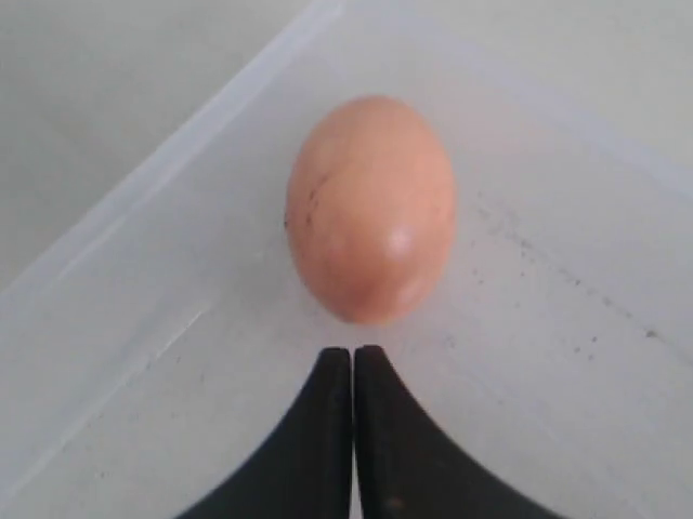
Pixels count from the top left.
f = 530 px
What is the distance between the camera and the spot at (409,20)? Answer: About 7.4 in.
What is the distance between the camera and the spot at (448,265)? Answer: About 6.1 in.
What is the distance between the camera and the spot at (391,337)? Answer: About 6.0 in.
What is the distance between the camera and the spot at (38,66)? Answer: About 8.0 in.
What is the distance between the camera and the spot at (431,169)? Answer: About 5.0 in.
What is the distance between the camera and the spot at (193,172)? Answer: About 7.0 in.
